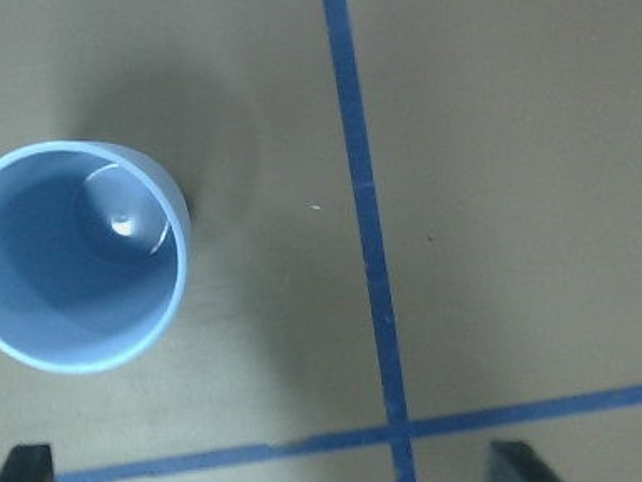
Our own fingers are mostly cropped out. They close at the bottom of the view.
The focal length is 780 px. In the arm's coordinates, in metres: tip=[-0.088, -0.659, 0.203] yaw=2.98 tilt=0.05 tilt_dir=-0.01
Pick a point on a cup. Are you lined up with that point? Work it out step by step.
Cup: pixel (71, 231)
Where the gripper would land: (269, 265)
Offset right in the picture: about -0.087 m
Offset up in the picture: about 0.018 m
Picture right, in the arm's axes = (cos(yaw), sin(yaw)) = (cos(2.98), sin(2.98)) = (-0.987, 0.161)
Picture up, in the arm's axes = (-sin(yaw), cos(yaw)) = (-0.161, -0.987)
Move = offset right * picture right + offset up * picture up = -0.087 * (-0.987, 0.161) + 0.018 * (-0.161, -0.987) = (0.083, -0.032) m
Goal = tip + move = (-0.088, -0.659) + (0.083, -0.032) = (-0.005, -0.691) m
Length of the move = sqrt(0.083^2 + (-0.032)^2) = 0.089 m
Lined up (within 0.02 m)? 0.089 >= 0.02, so no
